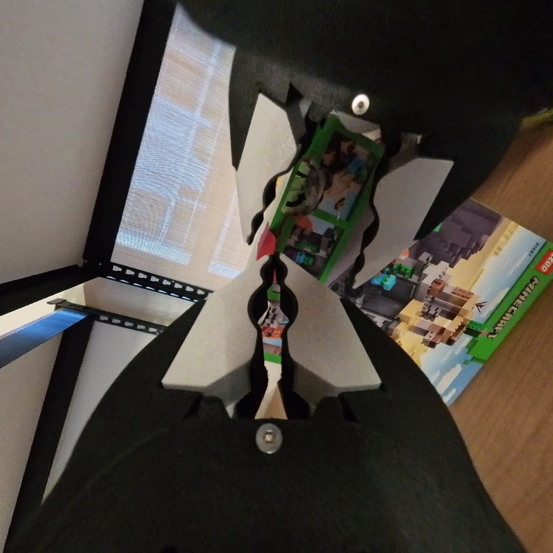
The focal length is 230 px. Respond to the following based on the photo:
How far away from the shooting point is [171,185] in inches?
22.41

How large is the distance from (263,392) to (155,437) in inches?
20.47

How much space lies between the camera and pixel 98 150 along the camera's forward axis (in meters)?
0.487

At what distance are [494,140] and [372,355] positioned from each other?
8.6 cm

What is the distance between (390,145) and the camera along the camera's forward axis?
100 mm

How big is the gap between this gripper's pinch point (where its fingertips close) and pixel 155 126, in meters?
0.578

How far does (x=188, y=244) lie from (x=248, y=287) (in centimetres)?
55.8

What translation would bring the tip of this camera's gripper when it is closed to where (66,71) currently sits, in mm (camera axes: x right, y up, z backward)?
(-321, 300, -203)

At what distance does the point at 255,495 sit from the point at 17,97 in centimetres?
49.5

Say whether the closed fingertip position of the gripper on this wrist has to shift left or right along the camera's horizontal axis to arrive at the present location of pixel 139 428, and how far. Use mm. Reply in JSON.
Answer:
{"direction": "left", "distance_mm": 32}

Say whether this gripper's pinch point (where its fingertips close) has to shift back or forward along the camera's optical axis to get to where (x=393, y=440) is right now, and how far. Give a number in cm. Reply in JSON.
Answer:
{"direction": "back", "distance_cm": 10.2}

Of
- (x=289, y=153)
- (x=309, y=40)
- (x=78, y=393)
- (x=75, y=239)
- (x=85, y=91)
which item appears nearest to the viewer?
(x=309, y=40)

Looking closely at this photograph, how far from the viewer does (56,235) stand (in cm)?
44.4

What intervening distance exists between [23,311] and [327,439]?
670 mm

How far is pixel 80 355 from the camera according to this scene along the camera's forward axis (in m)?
0.598

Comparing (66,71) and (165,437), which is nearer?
(165,437)

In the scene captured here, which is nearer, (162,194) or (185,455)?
(185,455)

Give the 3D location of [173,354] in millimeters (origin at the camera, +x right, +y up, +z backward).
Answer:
(-32, -25, -73)

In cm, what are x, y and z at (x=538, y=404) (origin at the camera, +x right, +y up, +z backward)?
(22.8, -11.1, -20.1)

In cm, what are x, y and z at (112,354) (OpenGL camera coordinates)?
(-44.7, -21.2, -63.1)

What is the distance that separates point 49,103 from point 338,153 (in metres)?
0.457

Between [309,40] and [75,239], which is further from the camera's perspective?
[75,239]

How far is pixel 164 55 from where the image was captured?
0.512 m

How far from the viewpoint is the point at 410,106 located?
0.079m

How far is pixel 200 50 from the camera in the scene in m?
0.525

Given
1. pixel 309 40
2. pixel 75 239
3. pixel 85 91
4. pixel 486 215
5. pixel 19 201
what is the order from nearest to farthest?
pixel 309 40 < pixel 486 215 < pixel 19 201 < pixel 85 91 < pixel 75 239

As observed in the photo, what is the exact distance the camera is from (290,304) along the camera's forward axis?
0.101 meters
